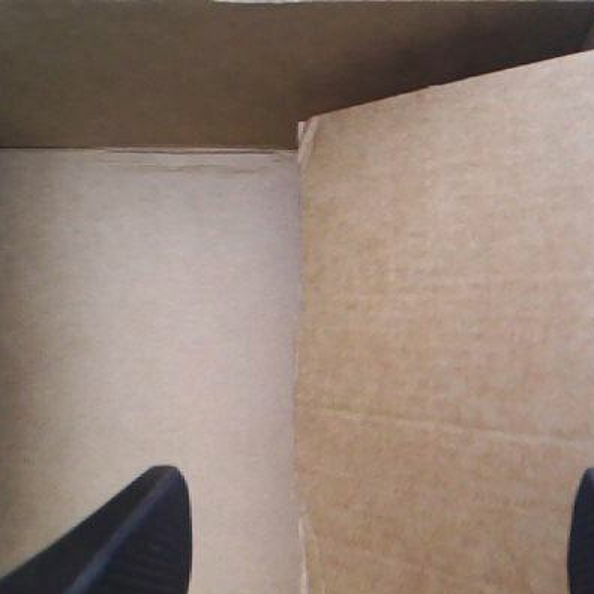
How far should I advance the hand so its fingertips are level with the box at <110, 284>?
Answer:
168 millimeters
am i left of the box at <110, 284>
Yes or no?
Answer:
no
